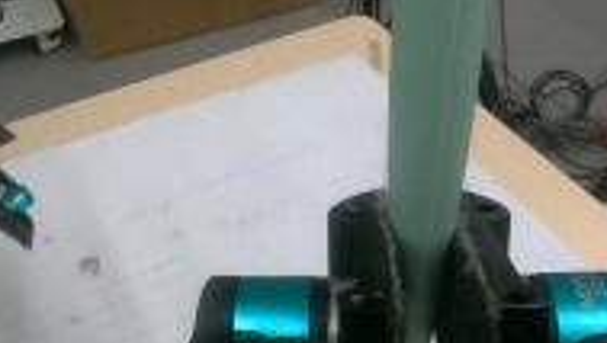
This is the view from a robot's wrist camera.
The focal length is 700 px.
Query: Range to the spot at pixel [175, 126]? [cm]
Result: The depth is 70.7 centimetres.
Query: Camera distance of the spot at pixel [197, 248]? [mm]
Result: The spot at pixel [197, 248] sits about 571 millimetres away.
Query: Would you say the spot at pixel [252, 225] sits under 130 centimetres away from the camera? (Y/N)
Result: Y.
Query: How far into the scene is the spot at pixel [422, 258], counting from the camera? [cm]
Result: 9.6 centimetres or so.
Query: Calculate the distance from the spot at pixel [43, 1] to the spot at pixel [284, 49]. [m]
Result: Around 1.636 metres.
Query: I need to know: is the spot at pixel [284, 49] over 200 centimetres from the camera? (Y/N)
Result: N.
